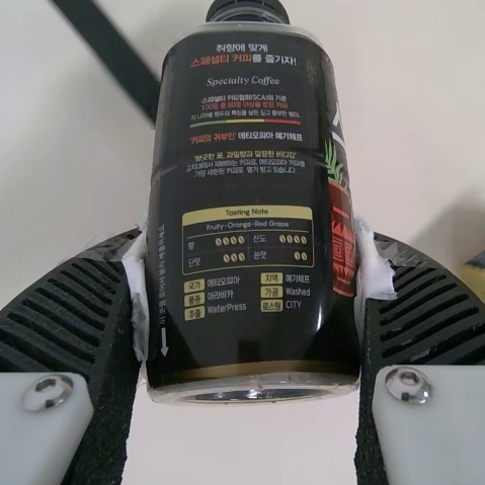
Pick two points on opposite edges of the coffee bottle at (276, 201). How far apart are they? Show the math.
Physical size ≈ 5.4 cm
Endpoints: (149, 201), (350, 201)
Apparent size = 350 - 149 = 201 px
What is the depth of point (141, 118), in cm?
21.1
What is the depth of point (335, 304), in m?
0.094
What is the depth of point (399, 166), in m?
0.227
